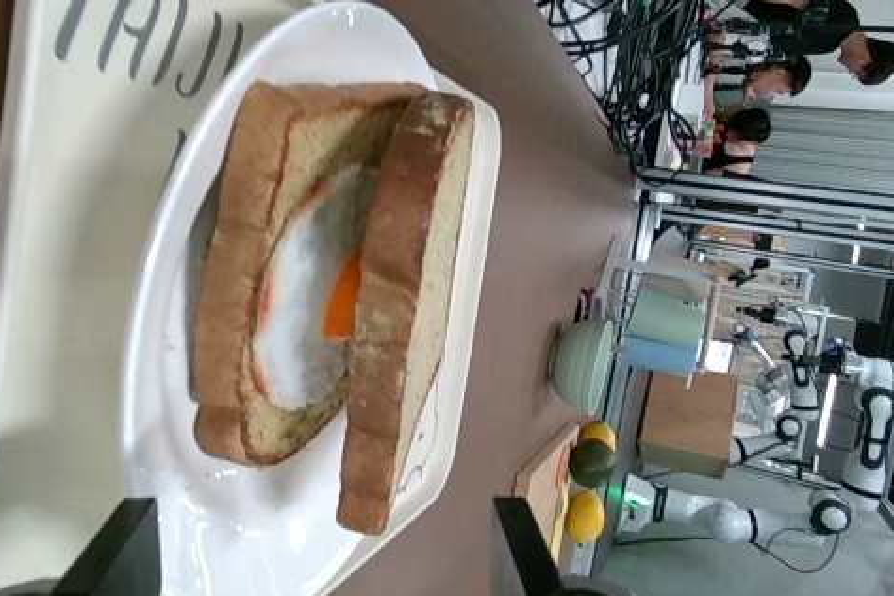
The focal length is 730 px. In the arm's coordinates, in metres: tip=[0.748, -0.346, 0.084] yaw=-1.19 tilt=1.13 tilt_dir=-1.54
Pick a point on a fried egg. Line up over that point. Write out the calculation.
Fried egg: pixel (314, 270)
Spot straight below the gripper: (126, 453)
Error right in the picture ≈ 0.075 m
Error up in the picture ≈ 0.023 m
Picture right, in the arm's axes = (cos(yaw), sin(yaw)) = (cos(-1.19), sin(-1.19)) = (0.372, -0.928)
Picture up, in the arm's axes = (-sin(yaw), cos(yaw)) = (0.928, 0.372)
Move = error right * picture right + error up * picture up = 0.075 * (0.372, -0.928) + 0.023 * (0.928, 0.372) = (0.049, -0.061) m
Target = tip + move = (0.748, -0.346) + (0.049, -0.061) = (0.797, -0.407) m
Distance to move = sqrt(0.049^2 + (-0.061)^2) = 0.078 m
Lined up to begin with (within 0.02 m)? 0.078 >= 0.02, so no
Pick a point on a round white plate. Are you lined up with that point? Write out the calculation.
Round white plate: pixel (255, 542)
Spot straight below the gripper: (126, 453)
Error right in the picture ≈ 0.058 m
Error up in the picture ≈ -0.087 m
Picture right, in the arm's axes = (cos(yaw), sin(yaw)) = (cos(-1.19), sin(-1.19)) = (0.372, -0.928)
Picture up, in the arm's axes = (-sin(yaw), cos(yaw)) = (0.928, 0.372)
Move = error right * picture right + error up * picture up = 0.058 * (0.372, -0.928) + (-0.087) * (0.928, 0.372) = (-0.059, -0.086) m
Target = tip + move = (0.748, -0.346) + (-0.059, -0.086) = (0.689, -0.432) m
Distance to move = sqrt((-0.059)^2 + (-0.086)^2) = 0.104 m
Lined up (within 0.02 m)? 0.104 >= 0.02, so no
